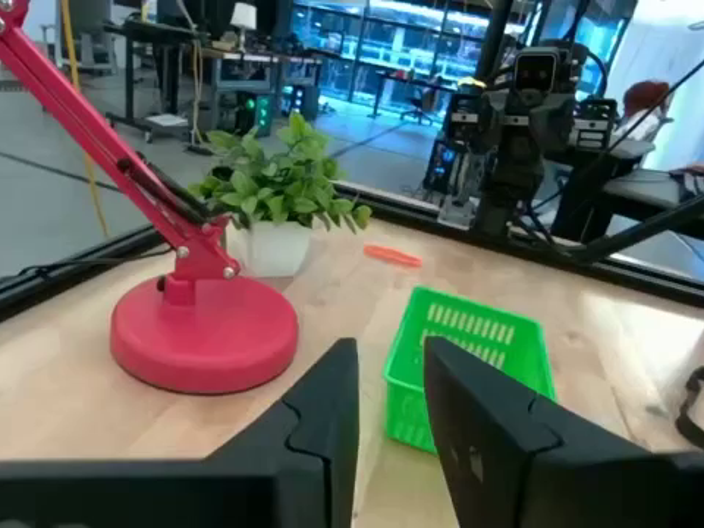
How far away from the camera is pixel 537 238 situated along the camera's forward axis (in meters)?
0.755

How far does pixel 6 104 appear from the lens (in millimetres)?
4442

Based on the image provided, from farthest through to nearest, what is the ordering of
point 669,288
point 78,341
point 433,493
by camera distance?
1. point 669,288
2. point 78,341
3. point 433,493

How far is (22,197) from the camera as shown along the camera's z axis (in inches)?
104.21

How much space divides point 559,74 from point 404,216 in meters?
0.299

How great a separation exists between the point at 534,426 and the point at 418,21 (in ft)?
15.227

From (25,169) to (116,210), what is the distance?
0.878 metres

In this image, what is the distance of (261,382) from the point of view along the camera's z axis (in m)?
0.350

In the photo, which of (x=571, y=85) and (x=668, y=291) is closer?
(x=571, y=85)

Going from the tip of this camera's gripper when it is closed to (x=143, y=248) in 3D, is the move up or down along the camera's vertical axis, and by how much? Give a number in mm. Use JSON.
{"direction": "up", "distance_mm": 37}

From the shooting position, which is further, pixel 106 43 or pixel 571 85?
pixel 106 43

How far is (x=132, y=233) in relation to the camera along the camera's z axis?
0.502 m

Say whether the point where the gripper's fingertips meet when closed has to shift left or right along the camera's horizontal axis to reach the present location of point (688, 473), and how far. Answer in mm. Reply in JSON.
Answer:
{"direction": "right", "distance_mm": 17}

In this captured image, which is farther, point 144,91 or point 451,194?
point 144,91

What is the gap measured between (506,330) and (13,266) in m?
2.232

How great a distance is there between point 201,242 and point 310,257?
0.231 m

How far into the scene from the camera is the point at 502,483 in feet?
0.217

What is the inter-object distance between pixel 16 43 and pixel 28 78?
0.069 feet

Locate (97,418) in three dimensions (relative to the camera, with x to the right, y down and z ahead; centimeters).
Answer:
(-15.8, 9.6, 28.9)

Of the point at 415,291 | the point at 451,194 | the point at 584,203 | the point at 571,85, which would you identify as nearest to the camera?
the point at 415,291

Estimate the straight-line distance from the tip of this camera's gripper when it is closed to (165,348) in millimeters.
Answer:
258

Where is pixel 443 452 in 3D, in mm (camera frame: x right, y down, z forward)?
(18, 37, 92)

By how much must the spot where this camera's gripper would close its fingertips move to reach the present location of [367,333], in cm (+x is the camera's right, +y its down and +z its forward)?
(0.6, 4.5, 33.7)

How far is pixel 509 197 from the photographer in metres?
0.725

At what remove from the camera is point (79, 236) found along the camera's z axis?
7.771 ft

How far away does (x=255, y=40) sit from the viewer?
4317mm

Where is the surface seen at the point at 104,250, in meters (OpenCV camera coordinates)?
(-0.244, -0.014, 0.463)
